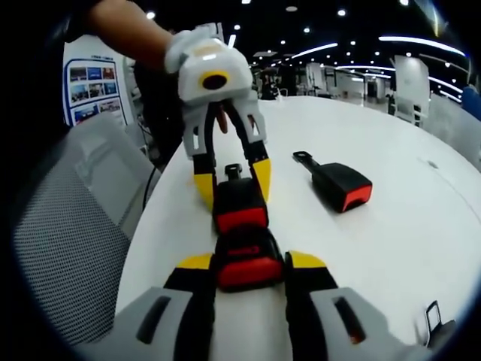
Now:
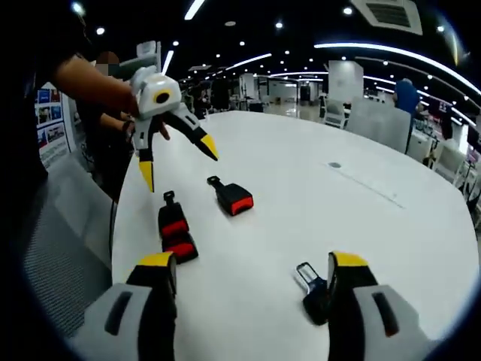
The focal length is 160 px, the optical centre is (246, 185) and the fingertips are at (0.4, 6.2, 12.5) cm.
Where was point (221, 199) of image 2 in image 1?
[324, 184]
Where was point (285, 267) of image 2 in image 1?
[413, 306]
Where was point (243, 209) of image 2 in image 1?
[357, 203]
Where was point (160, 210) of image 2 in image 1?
[218, 187]
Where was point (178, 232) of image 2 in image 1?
[249, 227]
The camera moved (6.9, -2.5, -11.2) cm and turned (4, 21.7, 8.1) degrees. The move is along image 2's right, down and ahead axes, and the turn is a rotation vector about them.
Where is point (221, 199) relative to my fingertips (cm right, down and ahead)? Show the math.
In image 1: (324, 184)
Lens distortion: too large to triangulate
Depth by eye ~ 30.3 cm
Right of the camera = (x - centre x) * depth / focal length = (221 - 246) * 30.3 / 160 = -4.7 cm
Down from the camera = (y - centre y) * depth / focal length = (199 - 185) * 30.3 / 160 = 2.7 cm
Offset = (right, down, depth) - fingertips = (-4.7, 2.7, 30.3) - (0.4, 6.2, 12.5) = (-5.1, -3.5, 17.8) cm
Between the fingers? no
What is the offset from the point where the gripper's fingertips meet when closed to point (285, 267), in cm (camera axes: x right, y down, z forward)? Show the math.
In image 1: (413, 306)
Lens distortion: too large to triangulate
Depth by eye ~ 19.2 cm
Right of the camera ~ 5.4 cm
Down from the camera ~ 11.1 cm
Offset = (right, down, depth) - fingertips = (5.4, 11.1, 19.2) - (0.4, 6.2, 12.5) = (5.0, 4.9, 6.7) cm
Between the fingers? no
